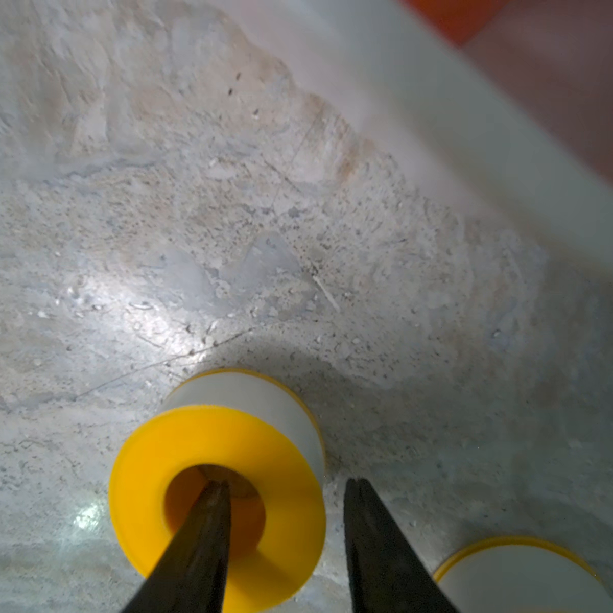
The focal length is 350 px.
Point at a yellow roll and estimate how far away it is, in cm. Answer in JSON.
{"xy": [234, 428], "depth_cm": 8.2}
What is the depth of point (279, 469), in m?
0.083
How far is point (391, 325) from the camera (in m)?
0.099
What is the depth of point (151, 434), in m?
0.085
